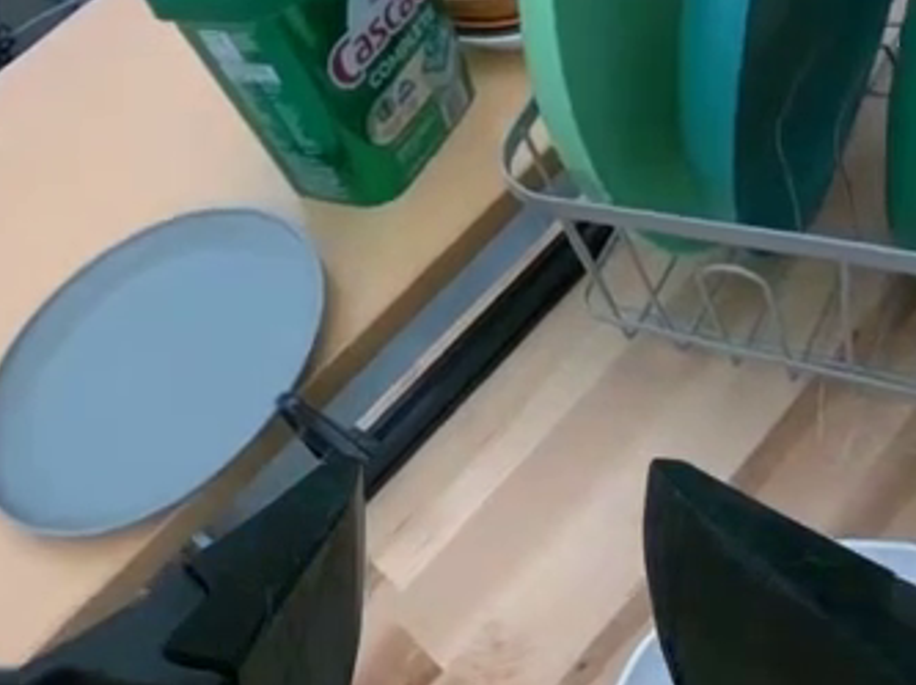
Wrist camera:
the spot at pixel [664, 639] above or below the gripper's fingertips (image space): below
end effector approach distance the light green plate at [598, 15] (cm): 25.3
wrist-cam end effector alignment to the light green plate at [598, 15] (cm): right 6.2 and up 6.0
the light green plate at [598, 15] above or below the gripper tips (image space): above
